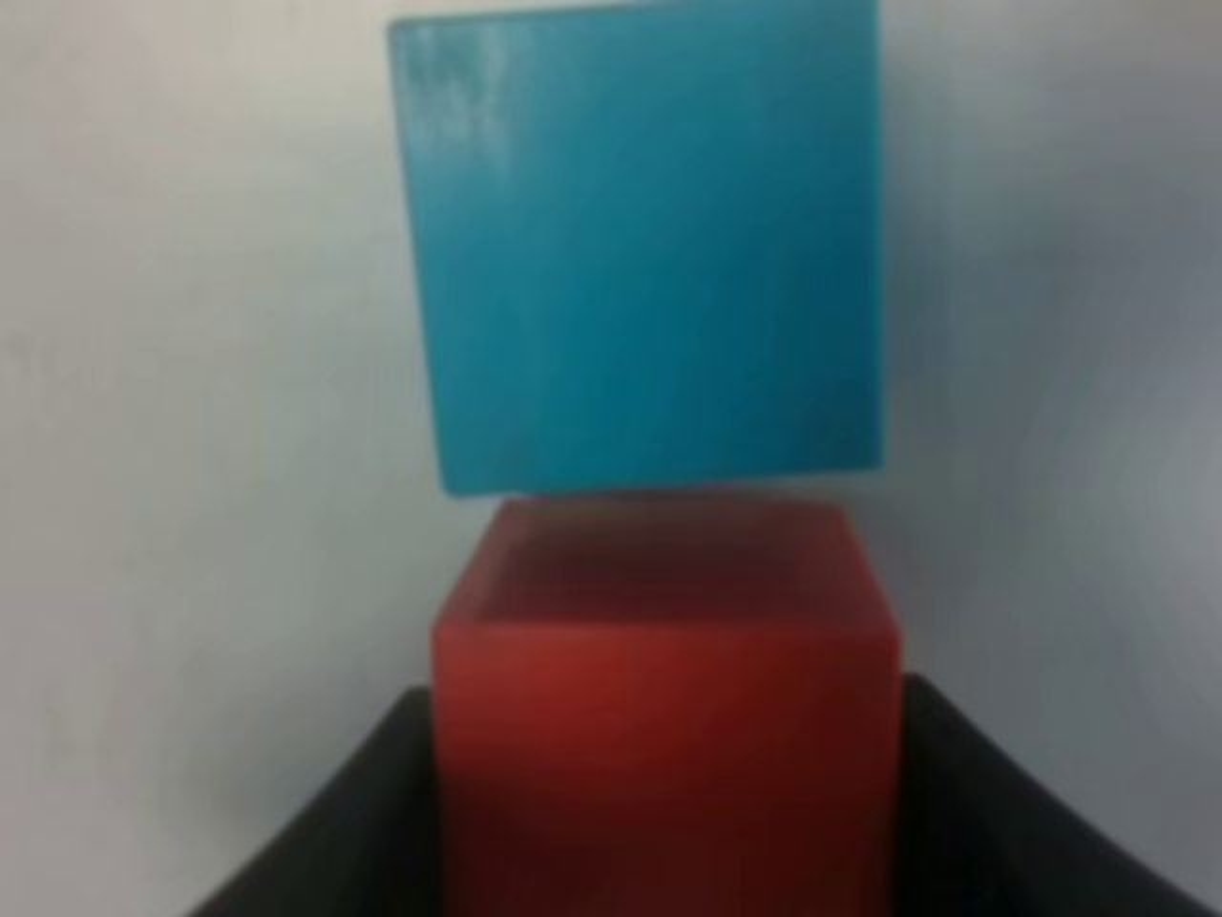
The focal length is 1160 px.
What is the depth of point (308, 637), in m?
0.149
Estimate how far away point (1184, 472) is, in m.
0.149
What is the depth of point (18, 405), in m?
0.139
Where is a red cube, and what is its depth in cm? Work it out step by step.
Position in the image: (669, 673)
Edges: (436, 706), (900, 706)
Span in the image = 900 - 436 = 464 px
True span ~ 4.4 cm
Depth = focal length * true span / span in the image = 1160 * 4.4 / 464 = 11.0 cm
